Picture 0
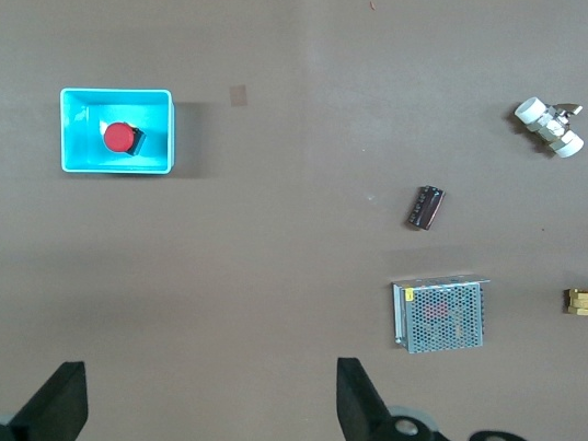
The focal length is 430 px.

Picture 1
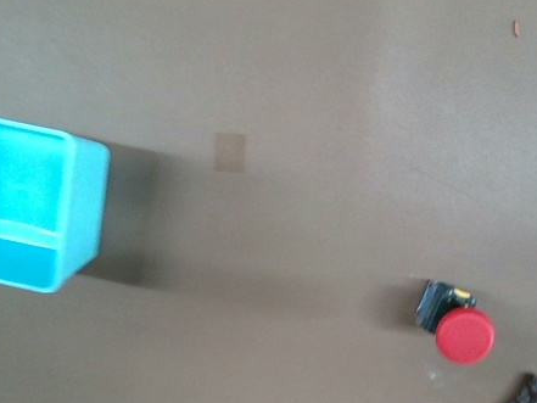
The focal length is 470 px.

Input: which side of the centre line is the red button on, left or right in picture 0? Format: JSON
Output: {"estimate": "left"}
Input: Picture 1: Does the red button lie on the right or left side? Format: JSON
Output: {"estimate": "right"}
